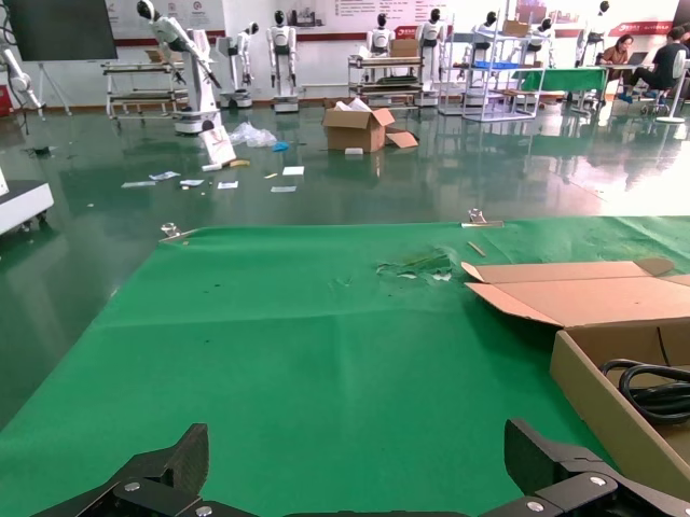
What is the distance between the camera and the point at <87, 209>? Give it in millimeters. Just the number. 2869
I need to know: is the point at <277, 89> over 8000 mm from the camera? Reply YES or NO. NO
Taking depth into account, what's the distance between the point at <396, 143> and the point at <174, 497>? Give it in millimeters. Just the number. 4276
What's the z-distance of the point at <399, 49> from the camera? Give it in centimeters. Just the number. 499.6
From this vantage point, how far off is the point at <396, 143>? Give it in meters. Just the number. 4.175
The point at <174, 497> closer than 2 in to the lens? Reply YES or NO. NO
